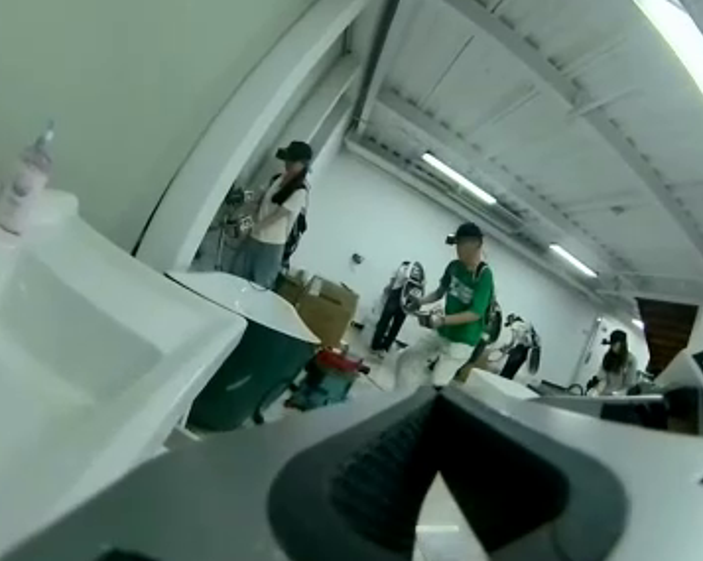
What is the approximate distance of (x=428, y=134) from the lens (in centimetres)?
306.1

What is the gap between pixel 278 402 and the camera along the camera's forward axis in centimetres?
181.1

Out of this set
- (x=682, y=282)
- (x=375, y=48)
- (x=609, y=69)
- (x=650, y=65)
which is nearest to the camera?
(x=650, y=65)

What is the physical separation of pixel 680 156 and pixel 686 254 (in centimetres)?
201.8

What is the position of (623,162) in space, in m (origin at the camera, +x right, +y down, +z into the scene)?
(2.108, -0.923, 1.588)

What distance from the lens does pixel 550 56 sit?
1.399 meters

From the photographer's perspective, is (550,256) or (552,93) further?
(550,256)

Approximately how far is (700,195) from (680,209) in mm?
290

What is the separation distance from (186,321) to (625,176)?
337.4 cm

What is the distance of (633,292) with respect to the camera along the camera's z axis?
3.329 meters

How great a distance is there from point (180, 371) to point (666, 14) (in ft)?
6.284

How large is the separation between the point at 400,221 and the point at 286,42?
3.035 m

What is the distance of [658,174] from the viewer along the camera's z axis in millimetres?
1609

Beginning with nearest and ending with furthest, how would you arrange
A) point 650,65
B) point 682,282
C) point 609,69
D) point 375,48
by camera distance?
point 650,65, point 609,69, point 375,48, point 682,282

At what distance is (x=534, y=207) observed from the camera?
3250 mm

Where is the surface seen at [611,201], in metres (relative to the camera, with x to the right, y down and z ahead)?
(2.882, -0.852, 2.427)

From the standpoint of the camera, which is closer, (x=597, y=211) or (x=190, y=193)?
(x=190, y=193)

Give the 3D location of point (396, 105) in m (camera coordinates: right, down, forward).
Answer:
(0.425, -1.968, 2.986)

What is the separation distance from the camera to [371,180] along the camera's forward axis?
4034 mm

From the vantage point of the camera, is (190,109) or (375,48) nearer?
(190,109)

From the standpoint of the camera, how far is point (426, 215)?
411.4 centimetres

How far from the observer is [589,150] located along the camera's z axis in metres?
1.980

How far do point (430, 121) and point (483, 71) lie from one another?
110.5 cm
